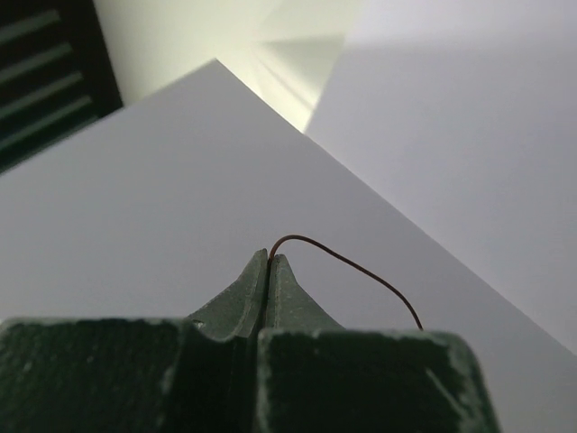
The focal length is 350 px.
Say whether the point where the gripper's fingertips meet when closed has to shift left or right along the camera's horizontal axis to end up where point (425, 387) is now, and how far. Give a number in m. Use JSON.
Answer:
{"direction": "right", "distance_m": 0.018}

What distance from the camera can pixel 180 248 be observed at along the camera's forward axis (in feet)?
2.301

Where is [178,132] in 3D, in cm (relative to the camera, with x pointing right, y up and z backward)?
(-25.4, 20.3, -82.5)

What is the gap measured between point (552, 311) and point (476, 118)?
481 mm

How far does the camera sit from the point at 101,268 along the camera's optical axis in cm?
64.9

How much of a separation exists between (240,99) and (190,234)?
0.402 metres

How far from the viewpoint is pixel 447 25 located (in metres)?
0.562

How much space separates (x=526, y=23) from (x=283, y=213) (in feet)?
1.736

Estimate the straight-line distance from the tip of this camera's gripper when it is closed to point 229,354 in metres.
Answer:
0.105

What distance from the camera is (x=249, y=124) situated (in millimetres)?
884

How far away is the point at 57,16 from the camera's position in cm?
139.2

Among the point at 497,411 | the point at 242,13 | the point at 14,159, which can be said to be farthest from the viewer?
the point at 14,159

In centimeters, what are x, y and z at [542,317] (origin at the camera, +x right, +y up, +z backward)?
(58.6, -22.6, -80.1)

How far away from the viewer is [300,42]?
2.814 feet

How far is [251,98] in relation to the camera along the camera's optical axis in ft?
3.033

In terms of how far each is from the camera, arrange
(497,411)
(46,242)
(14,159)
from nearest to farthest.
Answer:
(46,242)
(497,411)
(14,159)

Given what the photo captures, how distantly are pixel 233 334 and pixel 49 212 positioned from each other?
2.466ft

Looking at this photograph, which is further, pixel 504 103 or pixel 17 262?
pixel 17 262

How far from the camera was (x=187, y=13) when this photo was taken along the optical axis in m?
1.093

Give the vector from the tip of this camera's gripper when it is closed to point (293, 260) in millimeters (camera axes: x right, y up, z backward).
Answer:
(19, -71, -611)

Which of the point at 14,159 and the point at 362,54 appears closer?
the point at 362,54

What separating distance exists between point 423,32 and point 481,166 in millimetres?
268

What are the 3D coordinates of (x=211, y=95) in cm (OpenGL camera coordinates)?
(-19.4, 31.6, -89.9)

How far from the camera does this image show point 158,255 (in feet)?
2.244

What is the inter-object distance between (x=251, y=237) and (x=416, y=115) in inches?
16.36

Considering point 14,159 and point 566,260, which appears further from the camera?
point 14,159

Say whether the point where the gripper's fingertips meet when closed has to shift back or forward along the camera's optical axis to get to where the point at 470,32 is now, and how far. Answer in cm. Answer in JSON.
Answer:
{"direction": "forward", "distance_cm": 39.7}
